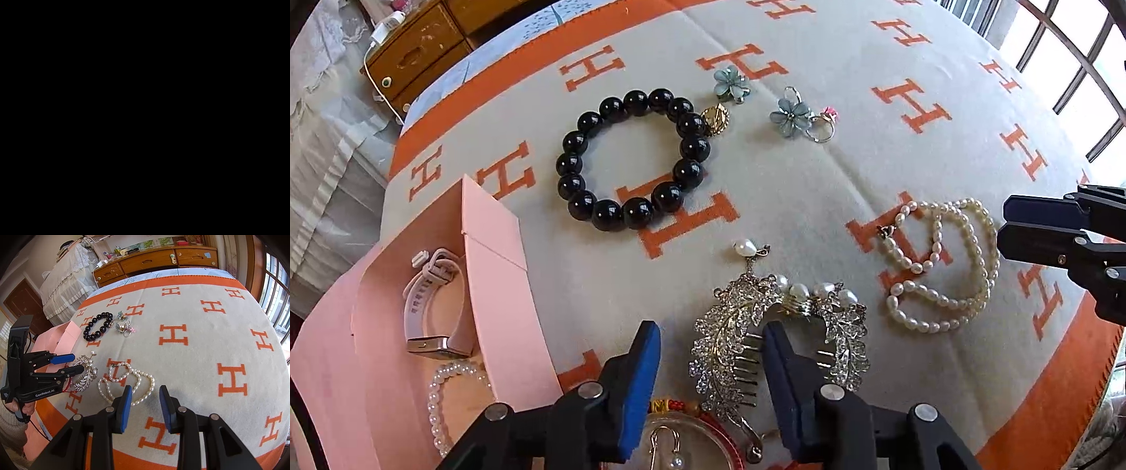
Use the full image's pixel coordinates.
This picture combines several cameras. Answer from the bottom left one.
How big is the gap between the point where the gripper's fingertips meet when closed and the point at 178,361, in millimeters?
60

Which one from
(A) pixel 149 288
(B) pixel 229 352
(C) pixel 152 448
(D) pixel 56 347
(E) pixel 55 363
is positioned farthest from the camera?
(A) pixel 149 288

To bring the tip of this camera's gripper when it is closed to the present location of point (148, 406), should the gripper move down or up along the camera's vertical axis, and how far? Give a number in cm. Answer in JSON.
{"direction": "down", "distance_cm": 2.3}

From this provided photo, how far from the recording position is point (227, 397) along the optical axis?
0.10 metres

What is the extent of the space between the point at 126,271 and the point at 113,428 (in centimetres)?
112.7

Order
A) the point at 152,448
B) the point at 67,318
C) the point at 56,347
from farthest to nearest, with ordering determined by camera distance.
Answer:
1. the point at 67,318
2. the point at 56,347
3. the point at 152,448

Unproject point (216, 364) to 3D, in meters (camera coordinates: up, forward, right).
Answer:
(-0.006, 0.128, 0.095)

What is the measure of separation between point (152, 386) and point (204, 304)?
19.0cm

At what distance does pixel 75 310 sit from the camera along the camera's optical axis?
1227mm

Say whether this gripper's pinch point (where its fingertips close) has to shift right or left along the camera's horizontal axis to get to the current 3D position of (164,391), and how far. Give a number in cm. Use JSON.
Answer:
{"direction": "right", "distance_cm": 1.8}

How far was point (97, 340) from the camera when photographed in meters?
0.23

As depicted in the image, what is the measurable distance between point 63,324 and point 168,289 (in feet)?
1.09

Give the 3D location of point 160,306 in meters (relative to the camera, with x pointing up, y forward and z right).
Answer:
(0.114, 0.218, 0.032)

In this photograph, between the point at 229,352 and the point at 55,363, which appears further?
the point at 55,363

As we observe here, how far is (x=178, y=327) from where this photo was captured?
0.579 feet

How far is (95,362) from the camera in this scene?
0.20 metres

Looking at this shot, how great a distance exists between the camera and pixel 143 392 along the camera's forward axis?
14.3cm

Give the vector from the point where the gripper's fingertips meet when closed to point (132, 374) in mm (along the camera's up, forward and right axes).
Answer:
(15, 33, -21)

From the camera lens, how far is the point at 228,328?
14.4cm

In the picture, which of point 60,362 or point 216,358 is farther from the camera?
point 60,362

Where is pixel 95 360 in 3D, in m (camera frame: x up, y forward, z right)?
(-0.001, 0.203, -0.098)

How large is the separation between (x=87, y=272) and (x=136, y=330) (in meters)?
1.29

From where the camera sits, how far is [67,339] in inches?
9.44

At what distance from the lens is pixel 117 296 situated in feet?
1.04

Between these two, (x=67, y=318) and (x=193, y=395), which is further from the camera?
(x=67, y=318)

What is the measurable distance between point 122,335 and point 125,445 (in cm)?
18.9

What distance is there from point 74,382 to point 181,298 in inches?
11.56
